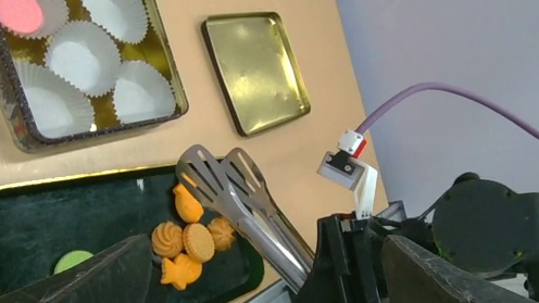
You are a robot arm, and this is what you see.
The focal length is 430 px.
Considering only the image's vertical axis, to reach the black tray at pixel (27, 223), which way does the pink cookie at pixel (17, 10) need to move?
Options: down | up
down
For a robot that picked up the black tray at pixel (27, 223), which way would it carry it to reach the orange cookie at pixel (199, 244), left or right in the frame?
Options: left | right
right
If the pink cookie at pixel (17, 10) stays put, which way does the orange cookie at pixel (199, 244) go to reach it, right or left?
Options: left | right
left
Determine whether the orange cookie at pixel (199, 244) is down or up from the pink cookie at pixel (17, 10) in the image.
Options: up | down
down
